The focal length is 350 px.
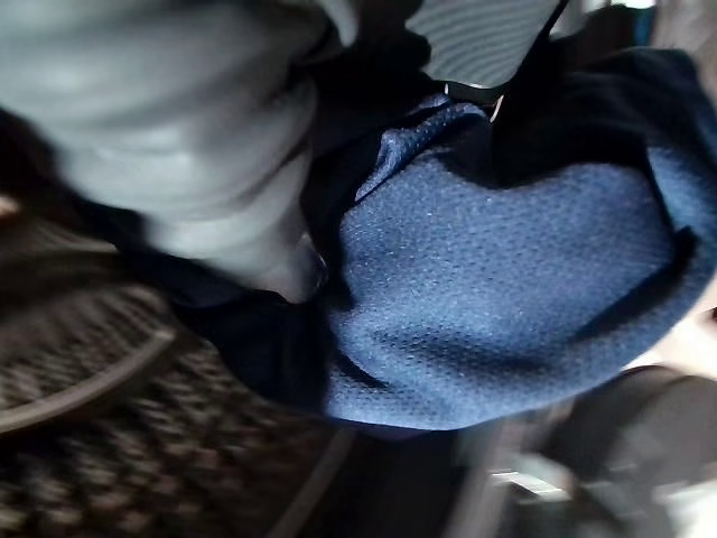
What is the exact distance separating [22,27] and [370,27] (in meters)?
0.060

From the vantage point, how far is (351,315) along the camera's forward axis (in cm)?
7.3

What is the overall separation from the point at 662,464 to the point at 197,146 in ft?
0.813

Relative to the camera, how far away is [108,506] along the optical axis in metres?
0.127

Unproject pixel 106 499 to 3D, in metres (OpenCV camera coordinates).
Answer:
(-0.085, 0.077, 0.128)

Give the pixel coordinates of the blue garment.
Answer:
[504,258]

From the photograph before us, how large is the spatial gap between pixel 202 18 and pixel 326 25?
0.023 meters

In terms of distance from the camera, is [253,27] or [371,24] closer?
[253,27]

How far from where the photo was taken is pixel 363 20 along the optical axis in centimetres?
7.3

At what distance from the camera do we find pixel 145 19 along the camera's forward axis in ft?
0.151

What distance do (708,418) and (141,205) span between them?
26.8cm

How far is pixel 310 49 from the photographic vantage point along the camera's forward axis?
6.4 cm

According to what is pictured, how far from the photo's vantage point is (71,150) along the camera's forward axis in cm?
6.3

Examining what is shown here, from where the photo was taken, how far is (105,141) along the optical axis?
60mm

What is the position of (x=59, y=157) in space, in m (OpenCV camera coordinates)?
(-0.052, -0.024, 0.065)

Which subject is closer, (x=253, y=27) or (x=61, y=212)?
(x=253, y=27)

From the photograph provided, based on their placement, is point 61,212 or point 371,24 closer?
point 371,24

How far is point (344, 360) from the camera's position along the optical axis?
2.92 inches
